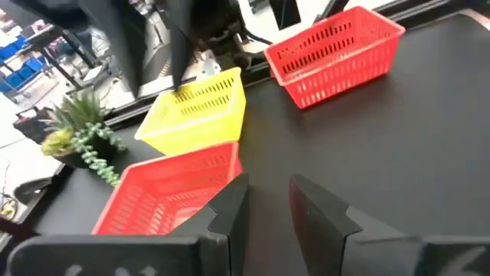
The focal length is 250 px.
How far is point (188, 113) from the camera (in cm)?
44.2
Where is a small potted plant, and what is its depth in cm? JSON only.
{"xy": [82, 144], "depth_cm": 41.7}
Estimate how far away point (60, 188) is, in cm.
46.1
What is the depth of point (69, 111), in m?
0.426
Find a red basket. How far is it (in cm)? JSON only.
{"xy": [315, 71], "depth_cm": 30.1}
